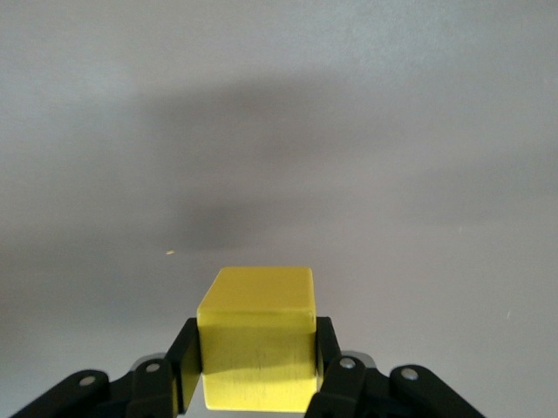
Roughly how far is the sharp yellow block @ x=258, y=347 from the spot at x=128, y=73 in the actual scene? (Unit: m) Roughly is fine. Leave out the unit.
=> 0.28
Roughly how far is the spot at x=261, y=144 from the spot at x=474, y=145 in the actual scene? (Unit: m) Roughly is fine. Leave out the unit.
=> 0.20
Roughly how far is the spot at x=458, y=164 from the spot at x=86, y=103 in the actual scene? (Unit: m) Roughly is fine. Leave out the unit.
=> 0.36
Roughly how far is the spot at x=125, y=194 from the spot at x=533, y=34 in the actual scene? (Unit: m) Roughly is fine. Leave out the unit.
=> 0.40
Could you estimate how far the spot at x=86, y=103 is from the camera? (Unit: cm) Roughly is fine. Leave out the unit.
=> 32
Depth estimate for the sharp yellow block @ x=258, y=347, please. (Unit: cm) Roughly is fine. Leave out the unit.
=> 14
